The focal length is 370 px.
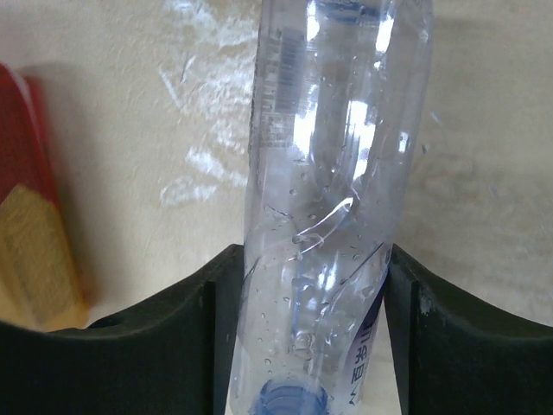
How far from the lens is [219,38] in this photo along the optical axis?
0.561ft

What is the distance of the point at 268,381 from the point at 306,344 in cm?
2.1

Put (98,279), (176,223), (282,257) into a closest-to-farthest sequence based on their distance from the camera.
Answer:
(282,257) < (176,223) < (98,279)

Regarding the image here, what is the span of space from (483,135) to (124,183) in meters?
0.175

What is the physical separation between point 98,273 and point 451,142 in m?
0.202

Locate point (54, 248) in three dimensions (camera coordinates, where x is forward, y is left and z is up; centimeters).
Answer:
(19.7, 11.0, -2.1)

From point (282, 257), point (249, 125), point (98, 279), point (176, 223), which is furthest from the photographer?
point (98, 279)

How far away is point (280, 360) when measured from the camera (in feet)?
0.439

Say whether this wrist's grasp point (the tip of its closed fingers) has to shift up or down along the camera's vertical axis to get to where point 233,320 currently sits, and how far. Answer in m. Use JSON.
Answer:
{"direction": "down", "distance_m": 0.020}

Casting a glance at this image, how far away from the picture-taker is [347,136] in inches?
4.83

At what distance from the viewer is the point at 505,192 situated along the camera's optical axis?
145 millimetres

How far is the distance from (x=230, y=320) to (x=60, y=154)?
0.153 m

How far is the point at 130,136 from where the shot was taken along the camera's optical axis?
198 millimetres

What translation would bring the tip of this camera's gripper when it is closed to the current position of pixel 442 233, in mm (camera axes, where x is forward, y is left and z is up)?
(8, -58, 6)

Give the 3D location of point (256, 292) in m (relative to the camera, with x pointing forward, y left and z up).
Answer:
(0.133, 0.007, -0.030)

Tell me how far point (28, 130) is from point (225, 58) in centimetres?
10.4

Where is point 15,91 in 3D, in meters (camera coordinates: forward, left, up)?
(0.191, 0.124, 0.055)

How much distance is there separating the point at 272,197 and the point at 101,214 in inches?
5.09

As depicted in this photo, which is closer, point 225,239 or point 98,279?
point 225,239

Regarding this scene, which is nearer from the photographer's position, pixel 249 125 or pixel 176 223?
pixel 249 125

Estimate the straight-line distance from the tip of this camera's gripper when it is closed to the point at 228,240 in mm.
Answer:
58

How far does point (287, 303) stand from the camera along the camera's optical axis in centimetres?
13.1

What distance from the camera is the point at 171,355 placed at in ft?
0.245

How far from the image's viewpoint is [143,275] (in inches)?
8.46

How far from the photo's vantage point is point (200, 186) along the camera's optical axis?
19.1 cm

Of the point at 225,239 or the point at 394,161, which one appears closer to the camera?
the point at 394,161

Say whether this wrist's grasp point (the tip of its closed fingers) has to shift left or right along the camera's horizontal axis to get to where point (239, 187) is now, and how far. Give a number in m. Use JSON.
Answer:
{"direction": "left", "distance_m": 0.032}
